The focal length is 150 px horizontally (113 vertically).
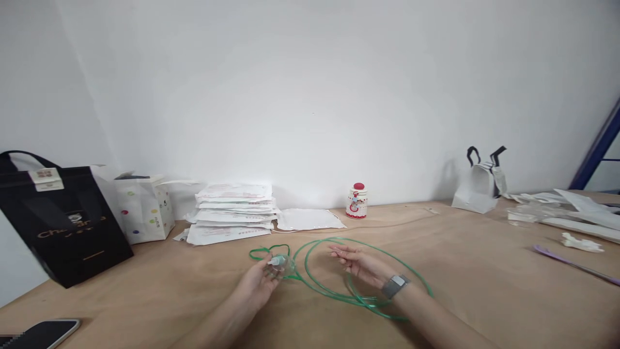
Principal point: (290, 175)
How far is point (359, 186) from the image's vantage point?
1.953ft

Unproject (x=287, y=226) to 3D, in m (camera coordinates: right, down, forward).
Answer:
(-0.009, 0.230, 0.520)

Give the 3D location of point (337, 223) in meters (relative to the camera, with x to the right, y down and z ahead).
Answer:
(0.175, 0.237, 0.566)

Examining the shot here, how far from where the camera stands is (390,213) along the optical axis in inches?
25.48

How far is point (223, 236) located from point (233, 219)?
0.083m

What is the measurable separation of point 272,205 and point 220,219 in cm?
16.8

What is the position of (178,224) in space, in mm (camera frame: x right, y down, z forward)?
(-443, 255, 604)

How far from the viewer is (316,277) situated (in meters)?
0.347

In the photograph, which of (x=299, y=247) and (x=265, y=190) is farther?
(x=265, y=190)

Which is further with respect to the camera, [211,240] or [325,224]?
[325,224]

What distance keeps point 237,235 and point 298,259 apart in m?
0.212

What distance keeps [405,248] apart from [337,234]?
19.3cm

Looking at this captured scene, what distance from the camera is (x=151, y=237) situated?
474mm

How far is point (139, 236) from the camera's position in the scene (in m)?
0.463

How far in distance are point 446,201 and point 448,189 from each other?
0.290 ft

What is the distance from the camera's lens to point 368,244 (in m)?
0.460

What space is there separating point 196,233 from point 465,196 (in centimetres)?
108.3

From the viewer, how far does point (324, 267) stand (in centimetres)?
37.5

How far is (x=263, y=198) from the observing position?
0.503m

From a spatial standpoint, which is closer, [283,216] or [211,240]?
[211,240]

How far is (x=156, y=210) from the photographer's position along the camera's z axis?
465 millimetres
